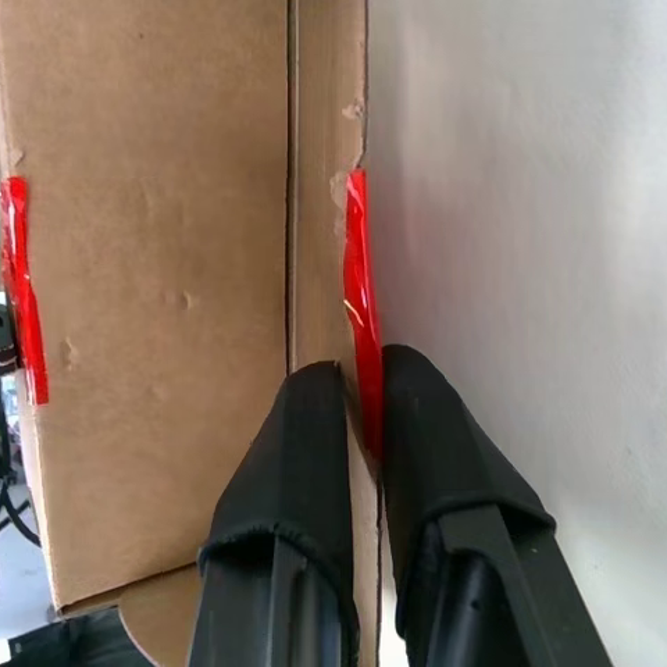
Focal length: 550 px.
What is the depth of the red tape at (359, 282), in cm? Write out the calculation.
True size ~ 4.1 cm
Endpoints: (350, 177), (374, 454)
Apparent size = sqrt((374 - 350)**2 + (454 - 177)**2) = 278 px
Depth = focal length * true size / apparent size = 550 * 4.1 / 278 = 8.1 cm
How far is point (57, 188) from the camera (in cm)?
11.2
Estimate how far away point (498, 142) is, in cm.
11.3
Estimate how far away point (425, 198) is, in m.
0.13
